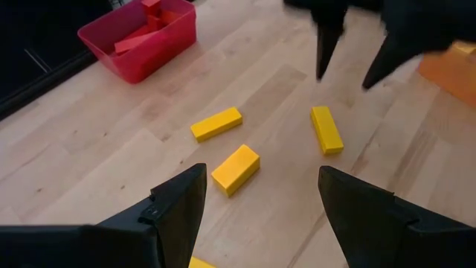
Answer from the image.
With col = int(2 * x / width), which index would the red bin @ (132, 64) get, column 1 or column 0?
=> column 0
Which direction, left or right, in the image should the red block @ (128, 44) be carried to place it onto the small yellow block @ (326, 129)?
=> right
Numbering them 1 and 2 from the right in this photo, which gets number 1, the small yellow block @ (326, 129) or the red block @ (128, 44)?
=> the small yellow block
